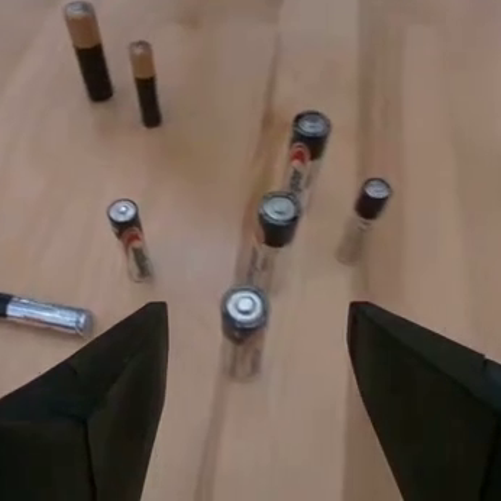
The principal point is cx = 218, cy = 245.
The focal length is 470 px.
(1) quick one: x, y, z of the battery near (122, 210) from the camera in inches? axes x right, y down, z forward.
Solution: [-1.3, -0.5, 6.2]
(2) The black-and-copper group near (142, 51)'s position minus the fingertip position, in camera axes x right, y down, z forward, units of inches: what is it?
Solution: [-1.7, -4.1, 3.7]
